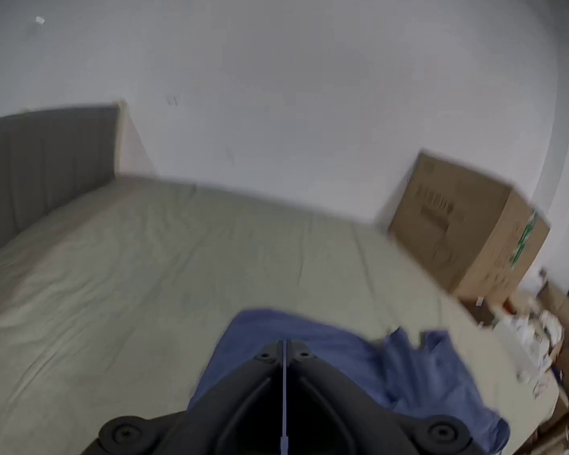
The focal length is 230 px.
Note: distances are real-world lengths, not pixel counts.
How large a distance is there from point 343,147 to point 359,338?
34.50 inches

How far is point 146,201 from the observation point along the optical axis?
74.4 centimetres

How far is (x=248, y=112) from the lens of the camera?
929mm

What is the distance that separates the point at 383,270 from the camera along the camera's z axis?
2.428ft

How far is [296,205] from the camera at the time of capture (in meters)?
1.11

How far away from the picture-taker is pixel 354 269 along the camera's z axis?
2.264ft

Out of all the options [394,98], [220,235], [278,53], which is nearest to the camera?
[220,235]

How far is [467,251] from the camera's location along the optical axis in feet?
2.19

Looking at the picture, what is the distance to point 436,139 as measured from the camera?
1012 mm

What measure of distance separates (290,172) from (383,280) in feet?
2.12

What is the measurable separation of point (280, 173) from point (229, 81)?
493mm

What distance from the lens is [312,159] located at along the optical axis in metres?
1.04

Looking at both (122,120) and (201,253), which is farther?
(122,120)

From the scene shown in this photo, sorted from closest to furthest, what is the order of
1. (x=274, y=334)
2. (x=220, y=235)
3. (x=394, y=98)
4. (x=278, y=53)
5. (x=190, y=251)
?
(x=274, y=334) < (x=190, y=251) < (x=220, y=235) < (x=278, y=53) < (x=394, y=98)

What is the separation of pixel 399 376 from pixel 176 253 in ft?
1.83

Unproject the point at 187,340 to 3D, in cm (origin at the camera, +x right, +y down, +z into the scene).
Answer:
(-16.2, 18.5, 32.5)

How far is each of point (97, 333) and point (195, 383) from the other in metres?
0.19

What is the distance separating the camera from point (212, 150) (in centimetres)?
98.7

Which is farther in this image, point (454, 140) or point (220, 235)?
point (454, 140)

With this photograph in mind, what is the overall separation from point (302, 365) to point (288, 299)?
0.42m

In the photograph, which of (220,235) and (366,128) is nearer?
(220,235)

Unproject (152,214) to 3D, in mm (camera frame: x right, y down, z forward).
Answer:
(-432, -49, 670)

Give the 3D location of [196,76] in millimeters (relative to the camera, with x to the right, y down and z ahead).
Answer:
(-385, -681, 833)
